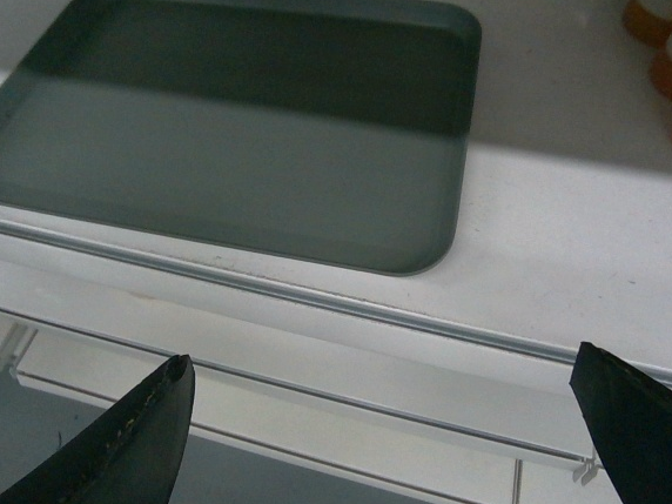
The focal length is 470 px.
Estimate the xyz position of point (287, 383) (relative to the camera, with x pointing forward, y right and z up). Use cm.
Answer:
(53.4, -5.6, -15.1)

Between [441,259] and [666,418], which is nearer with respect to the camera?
[666,418]

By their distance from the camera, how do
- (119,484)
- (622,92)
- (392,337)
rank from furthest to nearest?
(622,92), (392,337), (119,484)

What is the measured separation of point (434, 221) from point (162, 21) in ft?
0.978

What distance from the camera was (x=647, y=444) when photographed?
78mm

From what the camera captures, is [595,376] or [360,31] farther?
[360,31]

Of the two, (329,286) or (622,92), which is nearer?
(329,286)

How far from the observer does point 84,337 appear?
60.3 centimetres

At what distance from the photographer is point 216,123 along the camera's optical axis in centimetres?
33.4

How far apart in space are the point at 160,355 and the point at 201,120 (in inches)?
12.28

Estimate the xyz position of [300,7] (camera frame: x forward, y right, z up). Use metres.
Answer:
(0.393, -0.030, 0.203)

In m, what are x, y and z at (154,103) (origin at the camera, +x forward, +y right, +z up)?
(0.351, -0.135, 0.110)

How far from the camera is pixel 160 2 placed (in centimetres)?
41.4

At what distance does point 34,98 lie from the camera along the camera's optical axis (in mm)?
360

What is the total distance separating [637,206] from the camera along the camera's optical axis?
28.0cm

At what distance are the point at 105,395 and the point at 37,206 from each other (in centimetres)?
55.6

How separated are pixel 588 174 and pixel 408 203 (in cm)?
11.6

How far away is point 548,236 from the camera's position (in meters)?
0.273

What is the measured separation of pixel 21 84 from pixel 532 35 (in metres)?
0.395

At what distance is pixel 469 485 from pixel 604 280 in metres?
0.539

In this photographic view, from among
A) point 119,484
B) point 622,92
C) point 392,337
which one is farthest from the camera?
point 622,92

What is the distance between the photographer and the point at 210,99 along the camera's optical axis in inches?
13.70

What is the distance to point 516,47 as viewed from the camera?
0.356m
